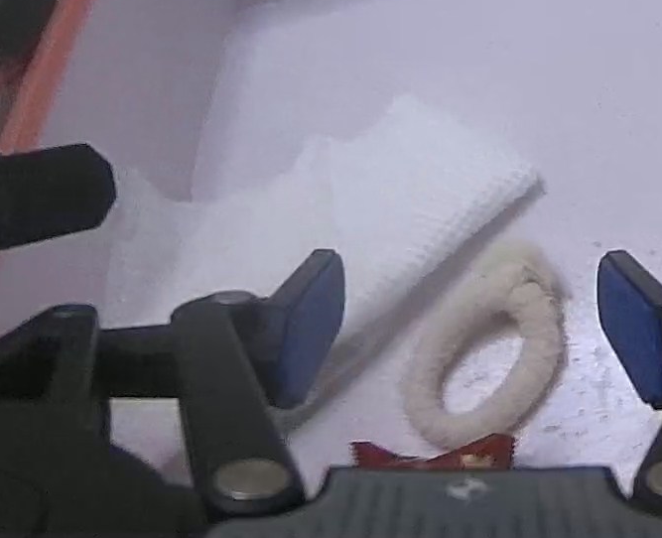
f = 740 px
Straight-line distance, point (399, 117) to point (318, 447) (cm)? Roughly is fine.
15cm
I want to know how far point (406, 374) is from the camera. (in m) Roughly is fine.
0.29m
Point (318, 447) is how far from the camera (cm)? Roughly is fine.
29cm
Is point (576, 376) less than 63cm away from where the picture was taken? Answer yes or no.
Yes
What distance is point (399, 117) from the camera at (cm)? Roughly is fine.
33cm
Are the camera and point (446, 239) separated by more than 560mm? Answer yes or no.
No
